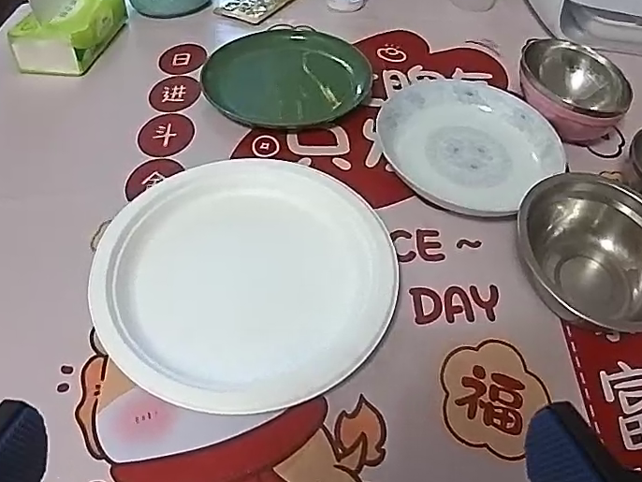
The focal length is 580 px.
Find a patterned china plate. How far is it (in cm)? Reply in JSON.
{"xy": [468, 143], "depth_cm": 52.0}
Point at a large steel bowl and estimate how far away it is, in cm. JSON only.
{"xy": [603, 249], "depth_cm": 43.3}
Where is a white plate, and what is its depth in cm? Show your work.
Position in the image: (242, 284)
Opposite edges: (87, 288), (400, 288)
Span in the image = 400 − 87 = 313 px
Actual span ≈ 23.2 cm
Distance from the camera = focal length × actual span / span in the image = 580 × 23.2 / 313 = 43.0 cm
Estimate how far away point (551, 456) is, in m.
0.098
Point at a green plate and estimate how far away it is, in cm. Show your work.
Position in the image: (285, 77)
Opposite edges: (200, 78), (372, 78)
Span in the image = 372 − 200 = 172 px
Actual span ≈ 17.8 cm
Distance from the camera = focal length × actual span / span in the image = 580 × 17.8 / 172 = 60.0 cm
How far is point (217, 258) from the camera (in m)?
0.449
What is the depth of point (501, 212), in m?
0.456
